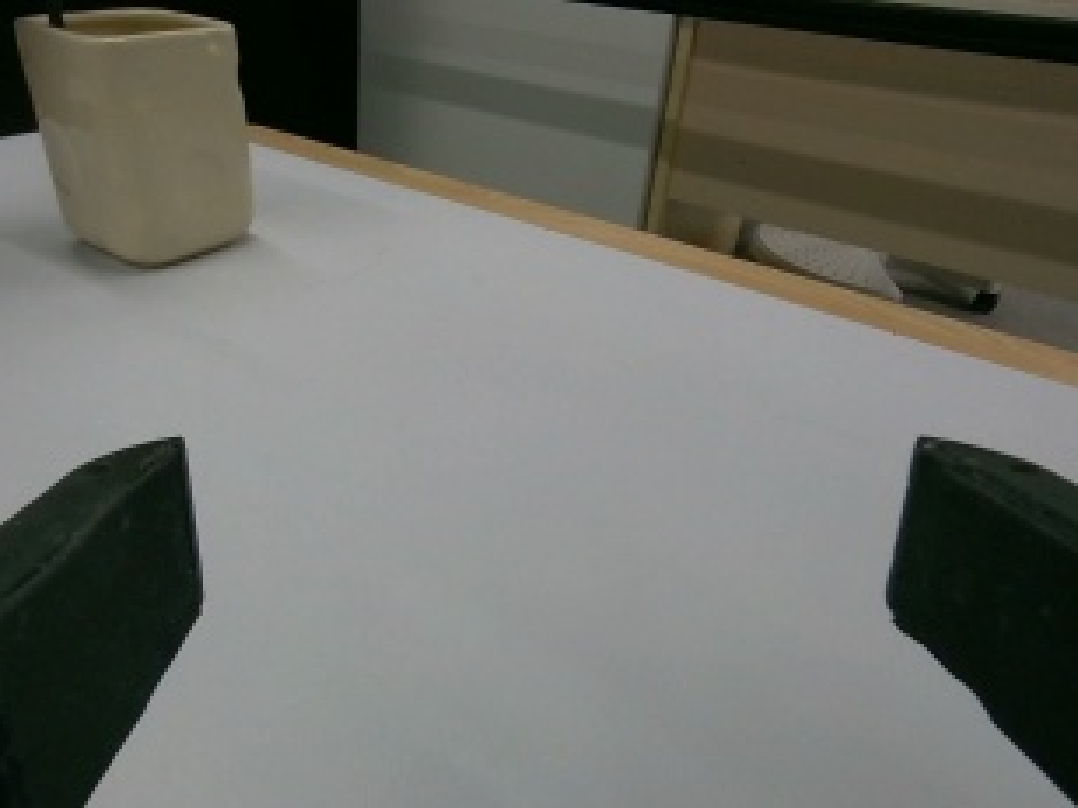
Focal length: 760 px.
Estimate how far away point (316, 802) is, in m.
0.16
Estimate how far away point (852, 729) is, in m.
0.18
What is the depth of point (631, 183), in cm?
149.6
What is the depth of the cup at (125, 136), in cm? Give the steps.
True size ≈ 9.3 cm
Edge pixels: (47, 146), (242, 123)
Size in the image = √((242 - 47)² + (146 - 123)²) = 196 px
Distance = focal length · true size / size in the image = 760 · 9.3 / 196 = 36.1 cm
